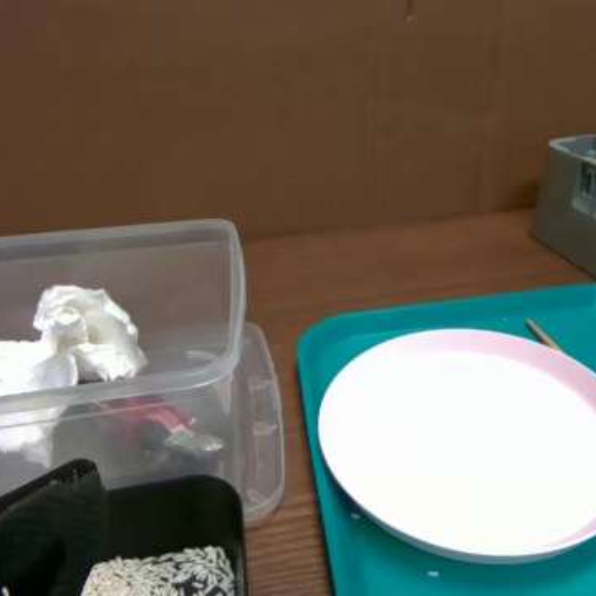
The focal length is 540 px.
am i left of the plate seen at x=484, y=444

Yes.

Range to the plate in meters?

Approximately 0.325 meters.

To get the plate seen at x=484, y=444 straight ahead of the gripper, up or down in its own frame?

Down.

